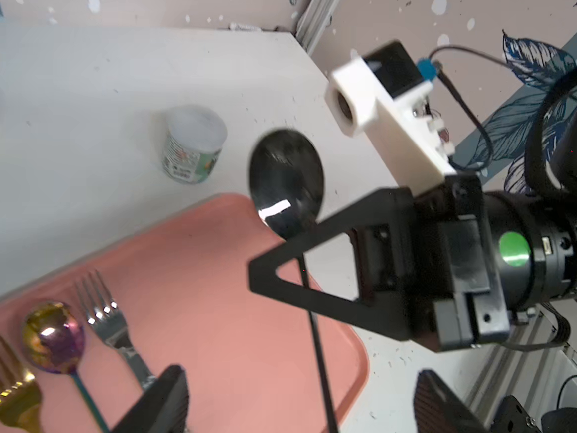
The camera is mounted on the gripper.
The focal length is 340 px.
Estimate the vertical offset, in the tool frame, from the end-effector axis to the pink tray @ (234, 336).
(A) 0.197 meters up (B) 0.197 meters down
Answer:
B
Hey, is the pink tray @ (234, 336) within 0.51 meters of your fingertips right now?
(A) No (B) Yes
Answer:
B
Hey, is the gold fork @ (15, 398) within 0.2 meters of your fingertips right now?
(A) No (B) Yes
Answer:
A
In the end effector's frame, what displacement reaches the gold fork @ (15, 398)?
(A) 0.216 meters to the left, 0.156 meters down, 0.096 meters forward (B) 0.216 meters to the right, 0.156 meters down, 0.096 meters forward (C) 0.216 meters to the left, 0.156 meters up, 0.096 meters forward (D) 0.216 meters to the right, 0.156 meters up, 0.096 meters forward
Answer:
A
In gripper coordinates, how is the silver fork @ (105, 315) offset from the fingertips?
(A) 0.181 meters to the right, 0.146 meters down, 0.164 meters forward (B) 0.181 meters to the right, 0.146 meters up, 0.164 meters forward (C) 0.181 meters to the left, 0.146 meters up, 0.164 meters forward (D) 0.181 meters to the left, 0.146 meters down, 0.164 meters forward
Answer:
D
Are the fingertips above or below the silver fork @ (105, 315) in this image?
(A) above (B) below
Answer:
B
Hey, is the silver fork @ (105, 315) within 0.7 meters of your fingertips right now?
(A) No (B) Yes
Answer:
B
